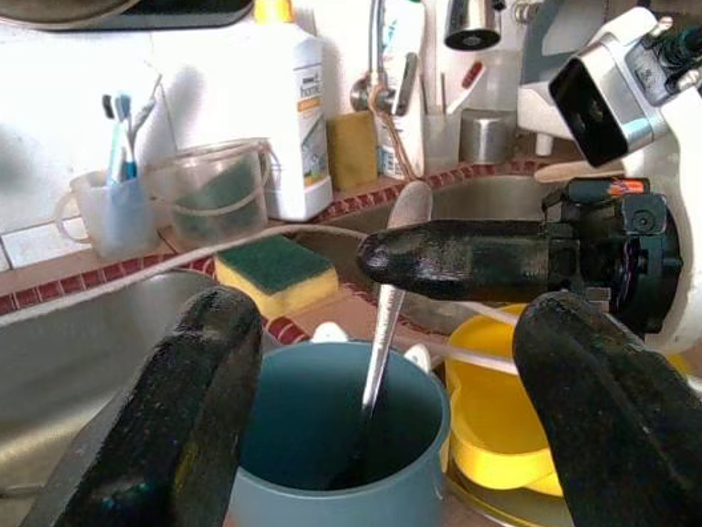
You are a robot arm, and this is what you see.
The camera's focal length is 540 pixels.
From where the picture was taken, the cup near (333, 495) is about sixteen centimetres away.
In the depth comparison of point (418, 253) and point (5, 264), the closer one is point (418, 253).
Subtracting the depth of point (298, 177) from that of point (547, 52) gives nineteen centimetres.
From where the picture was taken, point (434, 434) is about nineteen centimetres away.
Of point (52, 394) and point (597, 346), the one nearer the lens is point (597, 346).
